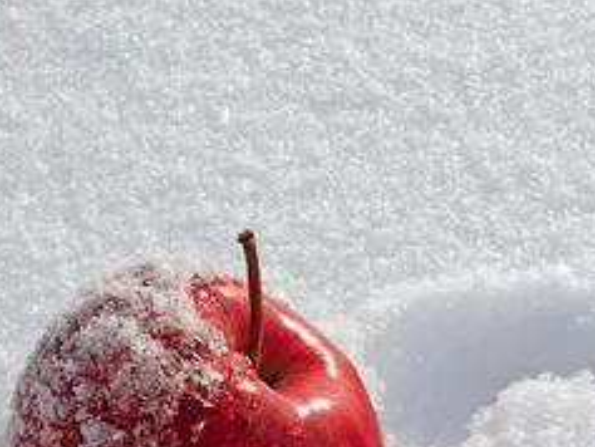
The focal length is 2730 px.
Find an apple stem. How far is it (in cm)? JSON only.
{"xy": [254, 300], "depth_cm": 55.7}
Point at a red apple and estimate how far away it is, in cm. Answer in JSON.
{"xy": [187, 443], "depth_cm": 54.6}
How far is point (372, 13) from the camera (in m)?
0.717
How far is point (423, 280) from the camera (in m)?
0.637
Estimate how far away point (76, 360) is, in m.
0.553
